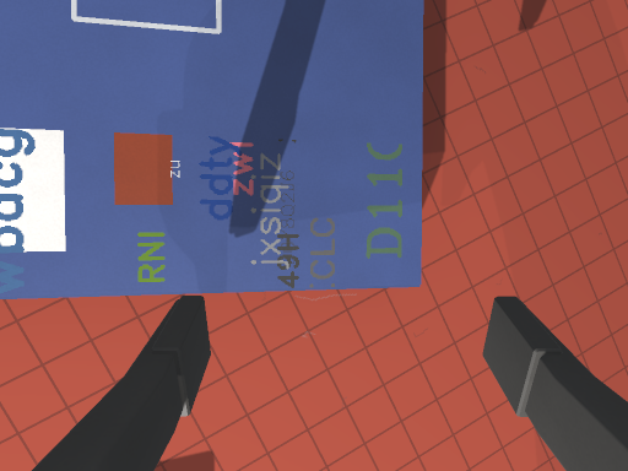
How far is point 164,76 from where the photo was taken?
0.434 ft

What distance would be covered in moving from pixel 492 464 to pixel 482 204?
12.1 cm

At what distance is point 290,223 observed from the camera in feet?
0.463

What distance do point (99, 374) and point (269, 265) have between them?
3.19 inches

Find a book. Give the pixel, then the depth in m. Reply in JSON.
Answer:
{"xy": [209, 146], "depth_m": 0.135}

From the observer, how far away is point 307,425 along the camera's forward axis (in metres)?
0.171

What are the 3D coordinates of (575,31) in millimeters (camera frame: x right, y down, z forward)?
(124, -97, 191)

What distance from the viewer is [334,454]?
0.174 metres

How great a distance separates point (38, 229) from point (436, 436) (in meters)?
0.178

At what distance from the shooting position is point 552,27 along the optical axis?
0.188m

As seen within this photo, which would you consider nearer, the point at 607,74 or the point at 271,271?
the point at 271,271

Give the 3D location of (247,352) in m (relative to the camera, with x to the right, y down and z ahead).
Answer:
(-0.027, 0.048, 0.166)

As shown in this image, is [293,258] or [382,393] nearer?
[293,258]

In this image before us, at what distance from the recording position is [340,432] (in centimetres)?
17.4

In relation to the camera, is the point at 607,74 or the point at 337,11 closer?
the point at 337,11

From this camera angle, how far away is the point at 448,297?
0.597 feet

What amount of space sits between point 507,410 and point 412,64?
16.0 centimetres

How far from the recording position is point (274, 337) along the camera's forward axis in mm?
168
